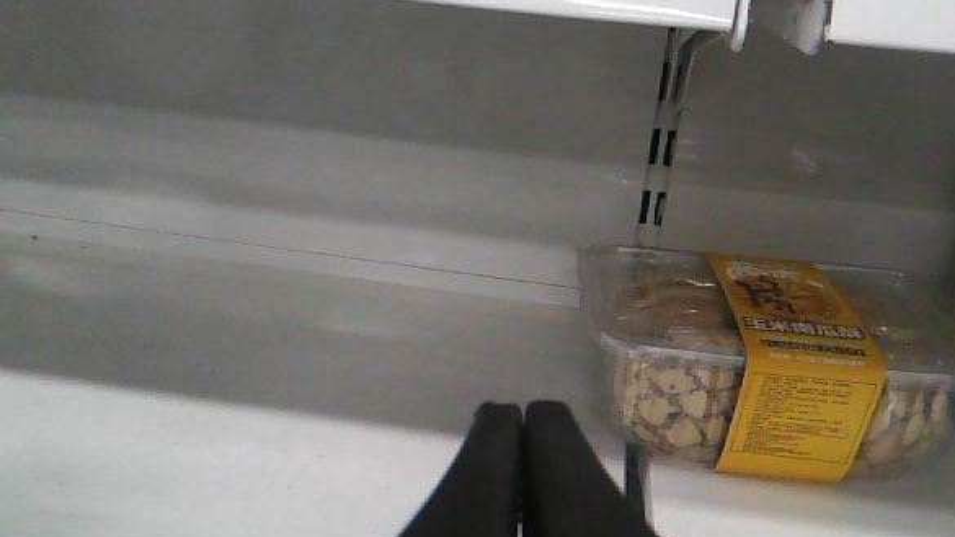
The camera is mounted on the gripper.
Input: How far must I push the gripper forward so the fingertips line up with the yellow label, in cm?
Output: 27.2 centimeters forward.
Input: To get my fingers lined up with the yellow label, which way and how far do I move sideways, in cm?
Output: About 14.1 centimeters right.
